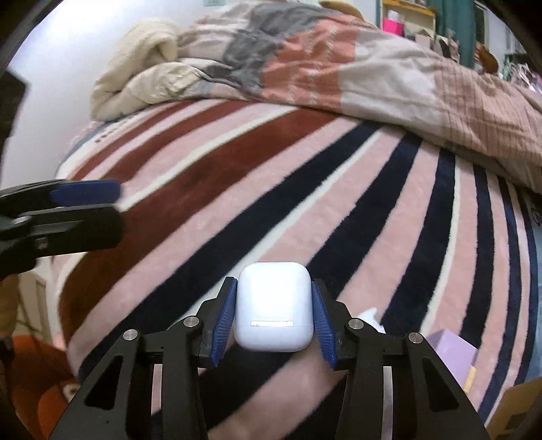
If I'm looking through this camera, how far away is the spot at pixel (359, 79)?
=> 23.8 cm
Relative to the camera, is the spot at pixel (174, 156) nearer than the spot at pixel (351, 258)? Answer yes or no.
=> no
The spot at pixel (338, 69) and the spot at pixel (213, 282): which one is nearer to the camera?
=> the spot at pixel (213, 282)
I want to know how far the spot at pixel (246, 240) is from the camera.
=> 15.9 cm
Compute the depth of the spot at pixel (201, 248) in camera coordinates.
=> 15.7 cm
Distance of the spot at pixel (246, 240) relative to the spot at pixel (351, 258)?
=> 8.0 cm
Now find how far the spot at pixel (338, 69) is from the spot at pixel (359, 79).
=> 3.8 cm
